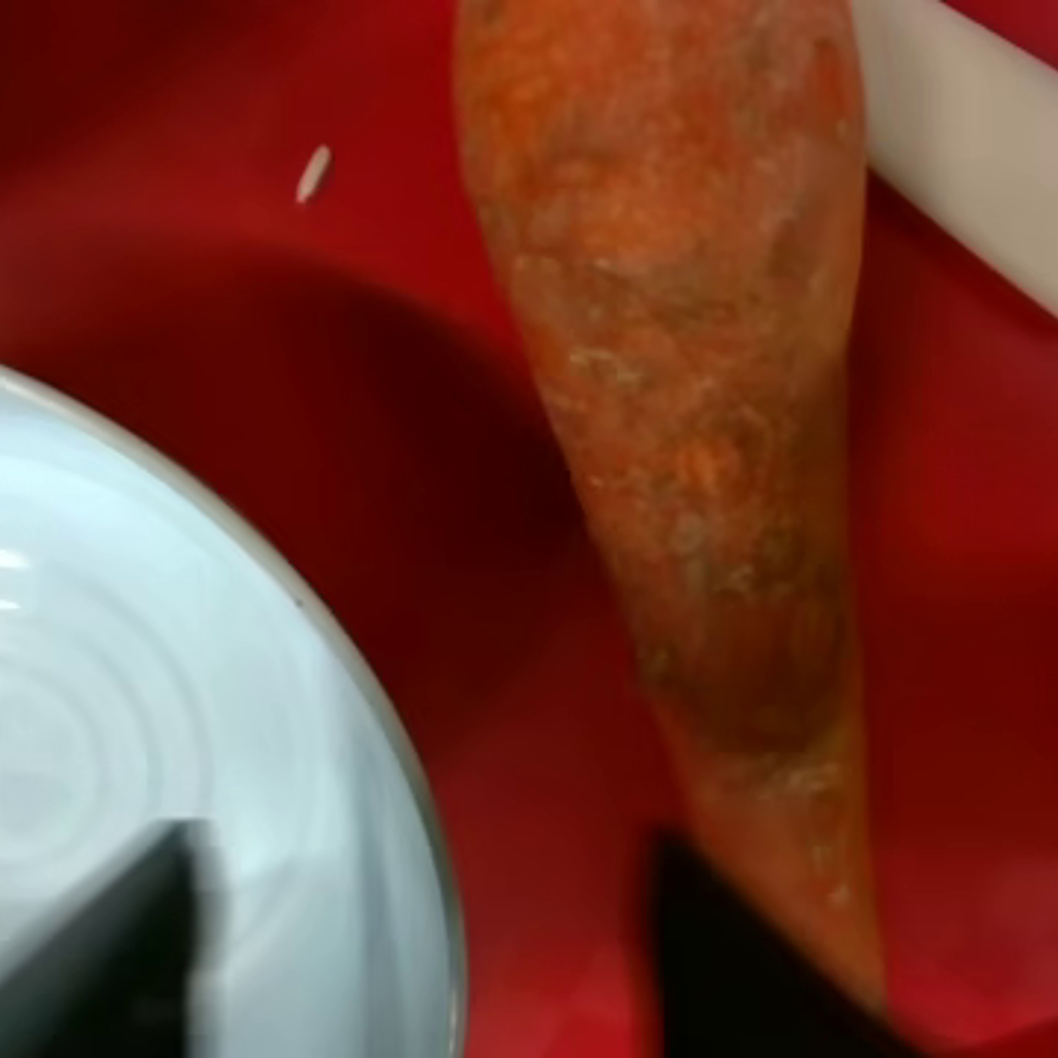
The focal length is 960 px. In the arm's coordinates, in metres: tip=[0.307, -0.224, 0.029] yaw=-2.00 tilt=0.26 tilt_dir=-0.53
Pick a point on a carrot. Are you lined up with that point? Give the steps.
Carrot: at (659, 113)
Where the gripper would land: (416, 728)
Offset right in the picture ≈ 0.019 m
Offset up in the picture ≈ 0.070 m
Picture right, in the arm's axes = (cos(yaw), sin(yaw)) = (cos(-2.00), sin(-2.00)) = (-0.416, -0.909)
Picture up, in the arm's axes = (-sin(yaw), cos(yaw)) = (0.909, -0.416)
Move = offset right · picture right + offset up · picture up = 0.019 · (-0.416, -0.909) + 0.070 · (0.909, -0.416) = (0.056, -0.046) m
New position = tip + move = (0.307, -0.224) + (0.056, -0.046) = (0.363, -0.270) m
Distance to move = √(0.056² + (-0.046)²) = 0.072 m
Lined up (within 0.02 m)? 0.072 ≥ 0.02, so no
